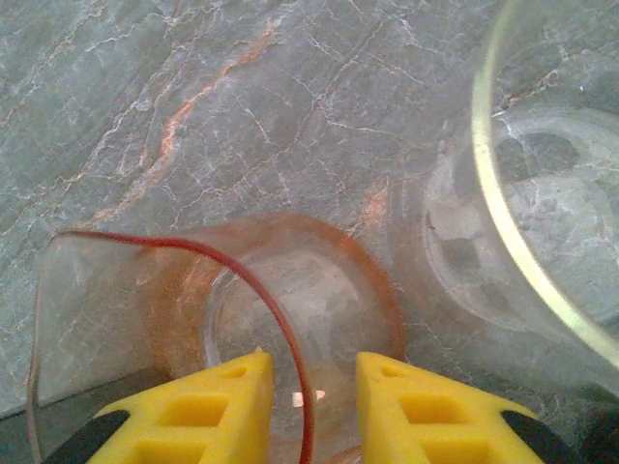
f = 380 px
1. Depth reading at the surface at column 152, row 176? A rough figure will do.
20 centimetres
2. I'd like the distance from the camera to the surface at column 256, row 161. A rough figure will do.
18 centimetres
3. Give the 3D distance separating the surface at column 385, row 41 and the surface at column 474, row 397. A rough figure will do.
15 centimetres
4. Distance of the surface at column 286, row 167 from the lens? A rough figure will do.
18 centimetres
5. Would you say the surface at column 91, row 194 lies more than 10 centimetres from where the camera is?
yes
